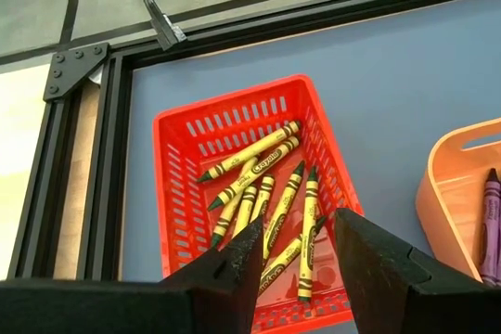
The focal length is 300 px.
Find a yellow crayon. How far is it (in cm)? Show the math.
Pixel: (291, 128)
Edges: (198, 181), (299, 123)
Size in pixels = √((299 − 198)² + (181 − 123)²) = 116 px
Physical size ≈ 9.2 cm
Depth = focal length × physical size ÷ size in pixels = 300 × 9.2 ÷ 116 = 23.8 cm
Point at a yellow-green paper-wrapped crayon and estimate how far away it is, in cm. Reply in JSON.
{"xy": [283, 207], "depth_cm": 22.1}
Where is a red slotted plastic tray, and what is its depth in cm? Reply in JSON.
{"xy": [204, 129], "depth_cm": 23.7}
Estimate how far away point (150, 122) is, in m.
0.28
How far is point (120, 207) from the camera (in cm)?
24.8
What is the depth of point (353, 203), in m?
0.17
